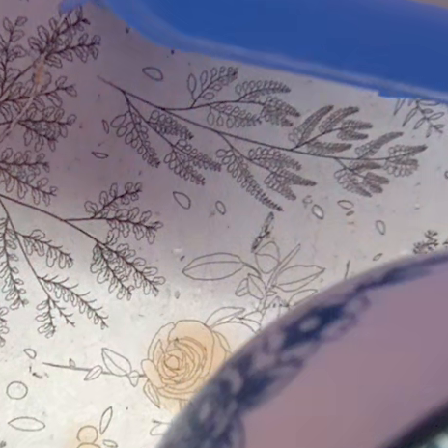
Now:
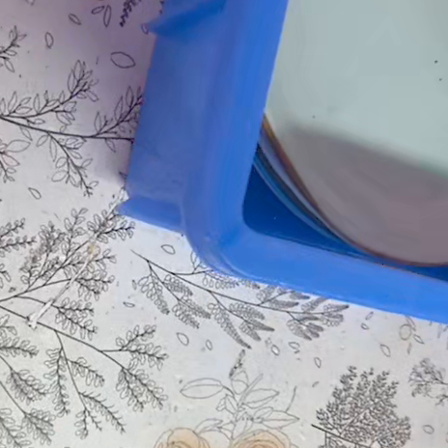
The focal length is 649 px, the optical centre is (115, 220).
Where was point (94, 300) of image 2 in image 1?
[48, 150]
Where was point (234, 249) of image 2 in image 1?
out of view
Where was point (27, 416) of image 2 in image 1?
out of view
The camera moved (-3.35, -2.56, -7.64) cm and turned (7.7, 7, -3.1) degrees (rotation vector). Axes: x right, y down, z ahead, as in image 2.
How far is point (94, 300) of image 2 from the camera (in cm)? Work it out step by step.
Match in image 1: (48, 150)
Lens distortion: small, but non-square pixels can throw off triangulation
Depth by eye: about 26.2 cm
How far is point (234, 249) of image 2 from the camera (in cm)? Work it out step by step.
Match in image 1: out of view, so can't triangulate
Depth by eye: about 16.9 cm
